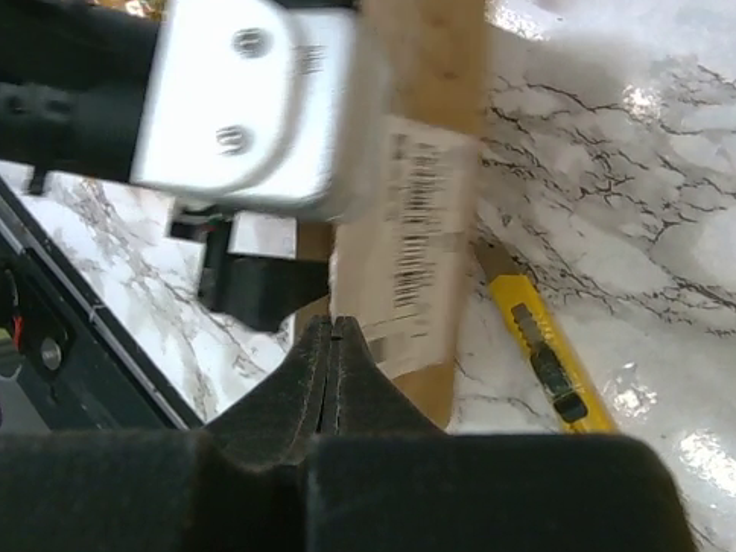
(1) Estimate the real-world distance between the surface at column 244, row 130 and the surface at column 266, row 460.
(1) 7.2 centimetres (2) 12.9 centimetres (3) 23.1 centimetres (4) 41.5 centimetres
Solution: 1
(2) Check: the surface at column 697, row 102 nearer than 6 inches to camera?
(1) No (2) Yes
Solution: 1
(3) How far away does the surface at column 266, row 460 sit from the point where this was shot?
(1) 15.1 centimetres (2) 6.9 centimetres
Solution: 2
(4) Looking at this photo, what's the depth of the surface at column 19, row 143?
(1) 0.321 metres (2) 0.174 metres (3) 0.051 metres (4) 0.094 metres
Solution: 2
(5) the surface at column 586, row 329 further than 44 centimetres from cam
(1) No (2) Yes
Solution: 1
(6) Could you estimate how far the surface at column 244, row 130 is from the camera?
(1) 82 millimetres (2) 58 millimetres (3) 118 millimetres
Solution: 3
